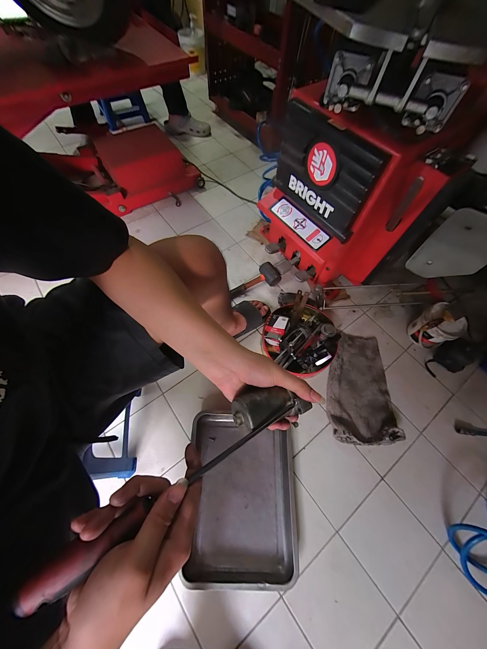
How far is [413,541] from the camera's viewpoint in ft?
2.027

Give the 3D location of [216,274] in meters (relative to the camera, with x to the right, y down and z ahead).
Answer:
(-0.048, -0.088, 0.401)

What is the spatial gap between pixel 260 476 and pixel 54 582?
0.564 metres

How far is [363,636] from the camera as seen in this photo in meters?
0.529

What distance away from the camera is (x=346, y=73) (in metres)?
0.450

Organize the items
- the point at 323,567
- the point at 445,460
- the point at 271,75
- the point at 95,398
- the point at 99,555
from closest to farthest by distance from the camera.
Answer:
the point at 99,555 < the point at 95,398 < the point at 323,567 < the point at 445,460 < the point at 271,75

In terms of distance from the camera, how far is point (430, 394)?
783 millimetres

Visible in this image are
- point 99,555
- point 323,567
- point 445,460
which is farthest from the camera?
point 445,460

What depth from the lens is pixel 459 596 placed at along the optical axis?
563 millimetres

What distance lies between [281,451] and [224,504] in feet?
0.685

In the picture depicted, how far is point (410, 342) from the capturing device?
869mm

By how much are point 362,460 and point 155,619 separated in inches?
25.65

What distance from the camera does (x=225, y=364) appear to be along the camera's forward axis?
0.292 meters

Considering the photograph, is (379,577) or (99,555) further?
(379,577)

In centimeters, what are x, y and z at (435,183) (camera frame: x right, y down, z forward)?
(48.8, -35.8, 57.9)

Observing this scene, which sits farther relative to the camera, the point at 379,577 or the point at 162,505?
the point at 379,577

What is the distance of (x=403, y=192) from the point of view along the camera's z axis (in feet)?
2.032

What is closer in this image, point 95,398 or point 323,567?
point 95,398

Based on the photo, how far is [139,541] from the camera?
0.190 m

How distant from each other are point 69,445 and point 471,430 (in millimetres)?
1084

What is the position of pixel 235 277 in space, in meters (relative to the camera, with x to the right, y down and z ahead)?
(-0.034, -0.196, 0.958)

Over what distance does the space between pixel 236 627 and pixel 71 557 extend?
2.025 feet
